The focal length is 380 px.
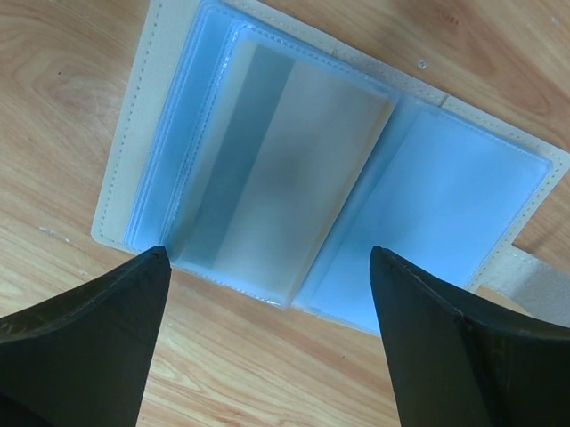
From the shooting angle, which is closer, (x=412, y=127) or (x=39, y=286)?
(x=412, y=127)

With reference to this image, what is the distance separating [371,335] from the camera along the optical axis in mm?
183

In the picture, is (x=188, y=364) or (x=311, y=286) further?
(x=188, y=364)

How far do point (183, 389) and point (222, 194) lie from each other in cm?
11.3

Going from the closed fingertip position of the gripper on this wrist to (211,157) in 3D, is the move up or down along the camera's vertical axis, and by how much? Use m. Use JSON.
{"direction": "up", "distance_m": 0.037}

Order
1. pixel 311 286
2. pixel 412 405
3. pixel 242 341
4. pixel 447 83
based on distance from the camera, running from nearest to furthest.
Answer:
pixel 412 405 < pixel 447 83 < pixel 311 286 < pixel 242 341

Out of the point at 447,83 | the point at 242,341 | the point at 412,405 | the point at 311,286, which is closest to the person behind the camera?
the point at 412,405

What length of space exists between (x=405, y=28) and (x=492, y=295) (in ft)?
0.40

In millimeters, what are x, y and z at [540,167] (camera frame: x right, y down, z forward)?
(97, -17, 148)

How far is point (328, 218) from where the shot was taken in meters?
0.15

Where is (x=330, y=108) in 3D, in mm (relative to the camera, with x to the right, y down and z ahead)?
(16, -36, 131)

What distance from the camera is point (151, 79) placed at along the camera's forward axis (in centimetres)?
12.7

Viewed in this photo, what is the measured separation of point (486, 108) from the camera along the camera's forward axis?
0.463ft

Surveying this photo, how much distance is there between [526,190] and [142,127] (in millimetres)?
148

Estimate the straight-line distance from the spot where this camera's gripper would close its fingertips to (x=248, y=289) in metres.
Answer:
0.02

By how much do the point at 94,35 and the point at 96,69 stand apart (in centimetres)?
1.1

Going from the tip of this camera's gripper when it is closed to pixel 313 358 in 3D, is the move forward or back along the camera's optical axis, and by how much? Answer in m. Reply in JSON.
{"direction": "forward", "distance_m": 0.039}

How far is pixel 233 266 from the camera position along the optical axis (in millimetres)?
153

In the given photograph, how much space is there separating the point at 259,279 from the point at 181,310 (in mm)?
42

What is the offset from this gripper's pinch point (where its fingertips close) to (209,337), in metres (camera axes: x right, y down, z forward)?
(-0.024, 0.041, 0.030)

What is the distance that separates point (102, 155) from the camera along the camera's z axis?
0.14 m

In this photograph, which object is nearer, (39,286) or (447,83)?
(447,83)

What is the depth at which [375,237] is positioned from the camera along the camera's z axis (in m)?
0.15

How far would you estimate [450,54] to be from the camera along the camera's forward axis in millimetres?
132

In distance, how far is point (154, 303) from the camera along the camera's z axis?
13.1cm

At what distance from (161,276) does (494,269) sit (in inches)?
5.41

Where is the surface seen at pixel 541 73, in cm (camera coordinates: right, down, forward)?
(9.0, -4.9, 13.7)
